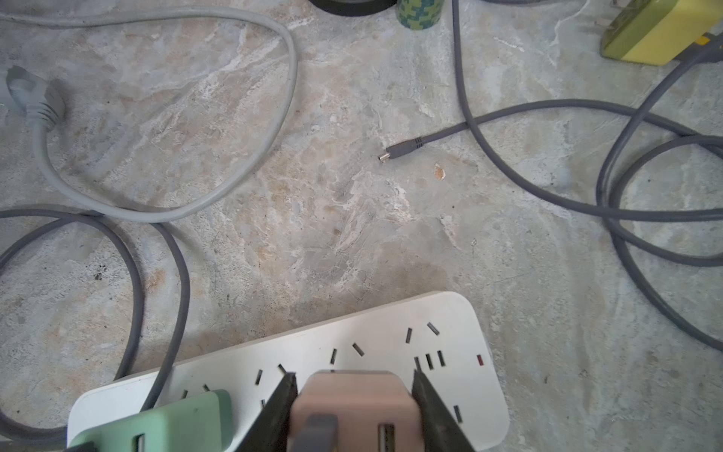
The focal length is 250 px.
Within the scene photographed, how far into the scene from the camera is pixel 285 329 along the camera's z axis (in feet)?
0.56

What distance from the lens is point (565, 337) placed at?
0.524ft

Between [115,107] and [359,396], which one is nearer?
[359,396]

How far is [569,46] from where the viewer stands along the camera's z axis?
0.21 metres

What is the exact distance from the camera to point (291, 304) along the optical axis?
0.17m

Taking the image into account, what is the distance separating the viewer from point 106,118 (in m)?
0.22

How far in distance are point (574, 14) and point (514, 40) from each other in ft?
0.19

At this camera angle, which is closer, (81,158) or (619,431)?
(619,431)

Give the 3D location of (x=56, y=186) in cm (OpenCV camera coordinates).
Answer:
(-21.8, -3.8, 18.8)

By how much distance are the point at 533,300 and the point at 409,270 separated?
0.269ft

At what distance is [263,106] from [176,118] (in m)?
0.08

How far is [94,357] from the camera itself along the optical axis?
0.572ft

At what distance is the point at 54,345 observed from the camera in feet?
0.58

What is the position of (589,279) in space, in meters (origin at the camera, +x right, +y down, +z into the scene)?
(0.158, 0.024, 0.167)

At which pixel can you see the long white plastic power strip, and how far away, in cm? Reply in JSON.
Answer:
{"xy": [390, 344], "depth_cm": 13.9}

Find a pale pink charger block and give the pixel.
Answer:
(348, 392)

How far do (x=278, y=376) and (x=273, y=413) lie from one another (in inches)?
2.78

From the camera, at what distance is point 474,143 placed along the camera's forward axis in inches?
7.73

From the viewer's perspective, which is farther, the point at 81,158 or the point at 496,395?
the point at 81,158
